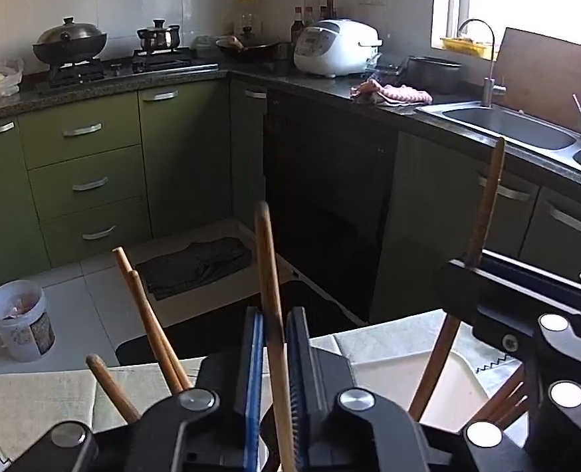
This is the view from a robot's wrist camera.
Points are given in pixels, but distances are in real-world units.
range the spot at pixel (493, 318) to the spot at pixel (219, 301): 1.49 m.
the spot at pixel (349, 91) camera distance: 1.16 m.
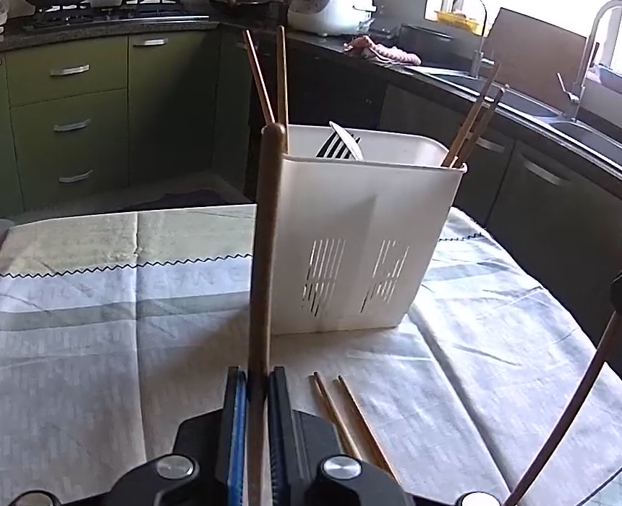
range the spot at pixel (403, 40) to the spot at pixel (322, 449): 1.62 m.
the spot at pixel (172, 166) camera distance: 1.87 m.
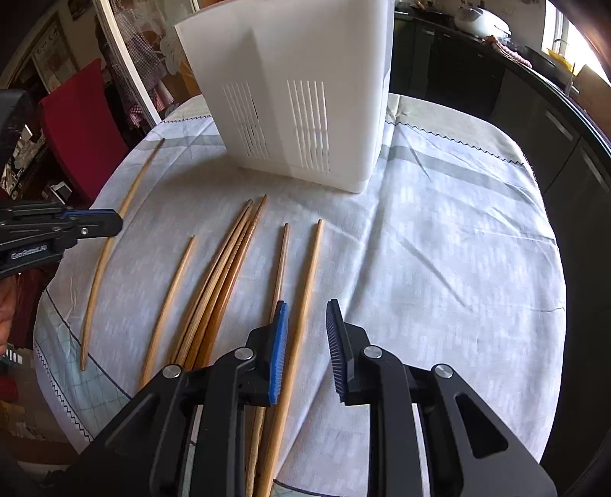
range the spot at pixel (336, 411) to the spot at pixel (244, 234): 0.14 m.
the spot at pixel (291, 283) camera distance: 0.16 m.
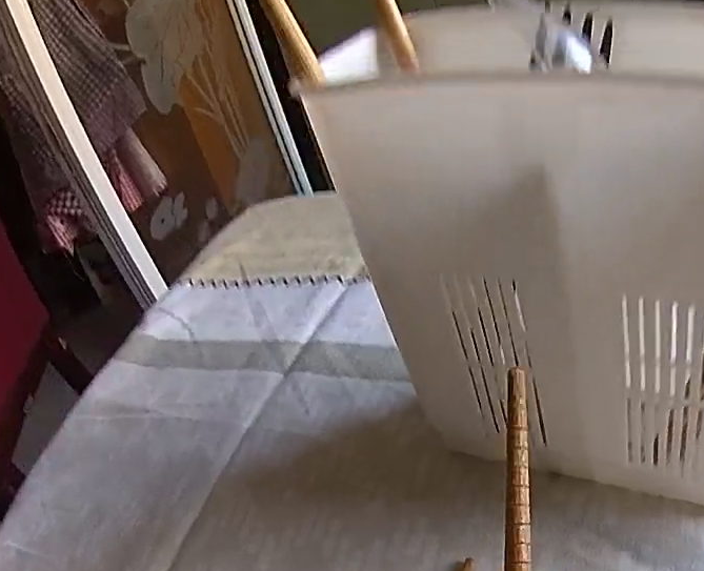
range the spot at pixel (439, 274) to the spot at pixel (118, 421): 0.24 m.
the spot at pixel (479, 308) camera distance: 0.19 m.
